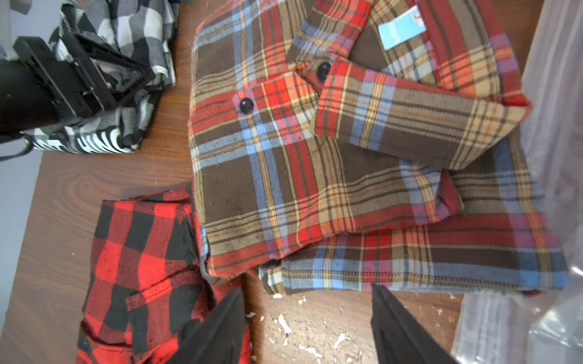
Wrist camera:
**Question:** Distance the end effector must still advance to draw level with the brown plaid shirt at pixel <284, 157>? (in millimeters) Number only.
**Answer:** 117

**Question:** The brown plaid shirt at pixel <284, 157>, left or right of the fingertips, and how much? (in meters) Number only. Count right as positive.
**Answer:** -0.012

